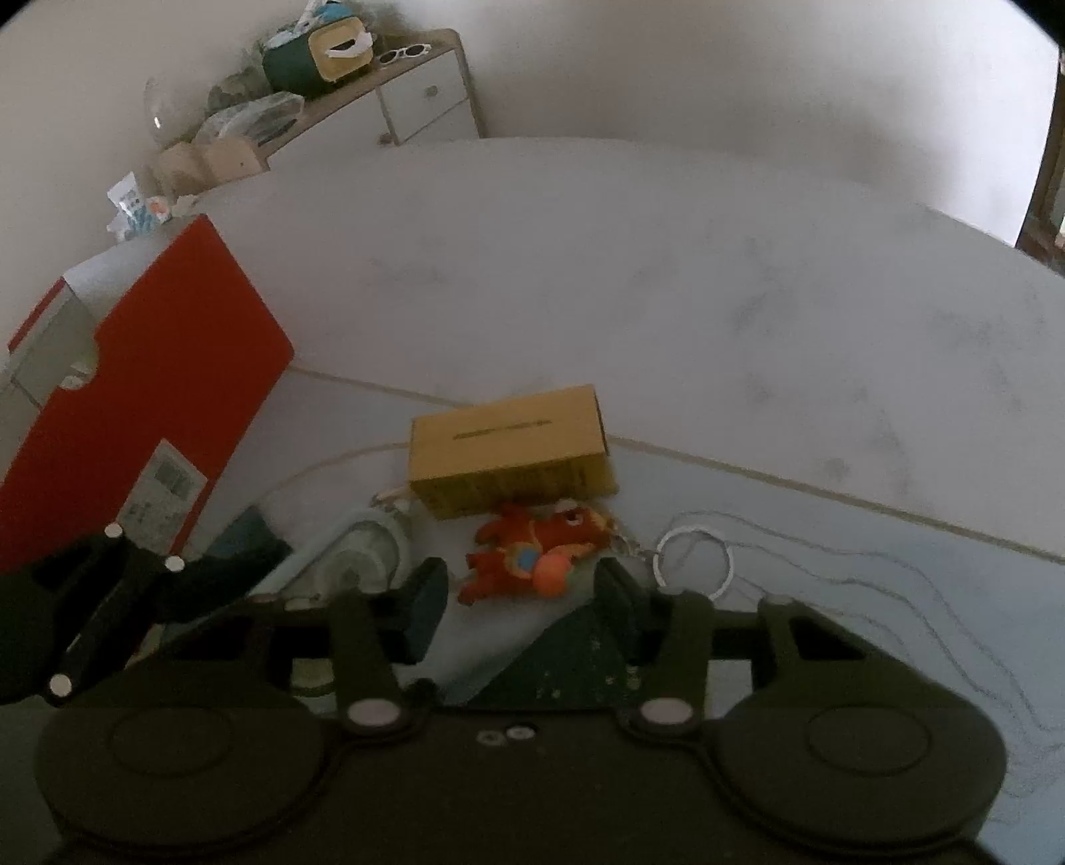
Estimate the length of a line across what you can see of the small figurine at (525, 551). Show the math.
Physical span ~ 5.0 cm
Edges: (466, 556), (609, 544)
Span in the image = sqrt((609 - 466)**2 + (556 - 544)**2) = 144 px
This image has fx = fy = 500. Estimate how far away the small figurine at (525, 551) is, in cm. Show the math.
Distance = focal length * physical span / span in the image = 500 * 5.0 / 144 = 17.4 cm
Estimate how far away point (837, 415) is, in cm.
18.3
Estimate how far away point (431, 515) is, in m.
0.20
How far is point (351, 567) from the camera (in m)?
0.16
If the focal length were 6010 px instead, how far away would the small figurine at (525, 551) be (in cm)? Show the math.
Distance = focal length * physical span / span in the image = 6010 * 5.0 / 144 = 208.7 cm
